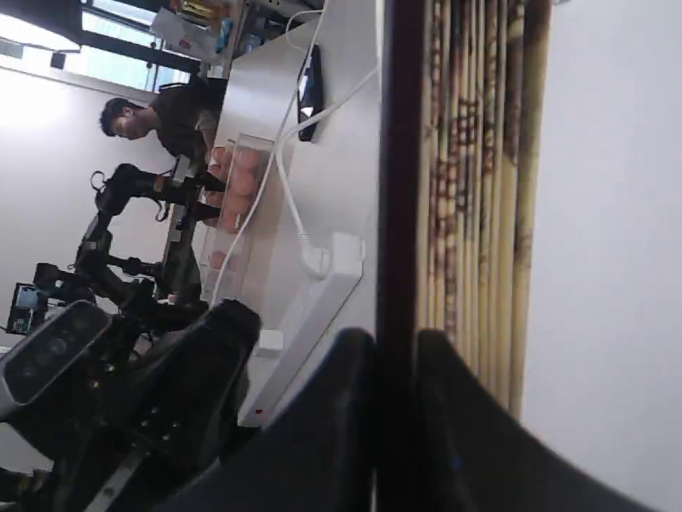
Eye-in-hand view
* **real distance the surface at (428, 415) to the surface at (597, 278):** 27.7 centimetres
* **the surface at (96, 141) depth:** 368.7 centimetres
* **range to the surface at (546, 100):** 40.3 centimetres
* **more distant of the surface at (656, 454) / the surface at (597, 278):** The surface at (597, 278)
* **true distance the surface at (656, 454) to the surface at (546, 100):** 22.3 centimetres
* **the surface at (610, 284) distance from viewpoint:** 32.4 centimetres
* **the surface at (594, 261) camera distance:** 33.9 centimetres
